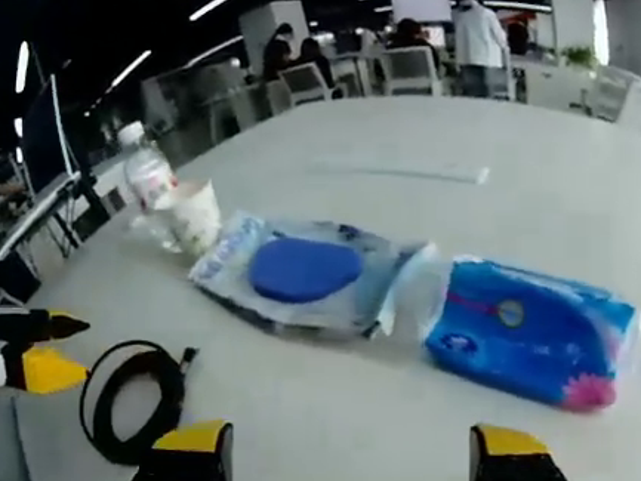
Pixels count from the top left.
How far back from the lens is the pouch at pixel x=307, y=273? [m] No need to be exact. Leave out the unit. 0.26
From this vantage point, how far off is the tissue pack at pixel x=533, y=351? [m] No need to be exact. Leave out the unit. 0.15
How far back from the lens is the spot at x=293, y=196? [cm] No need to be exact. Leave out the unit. 42
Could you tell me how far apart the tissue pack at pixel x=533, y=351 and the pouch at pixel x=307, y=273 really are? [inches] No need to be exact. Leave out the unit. 7
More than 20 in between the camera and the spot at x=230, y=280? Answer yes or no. no
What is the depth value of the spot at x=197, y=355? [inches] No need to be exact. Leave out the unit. 9
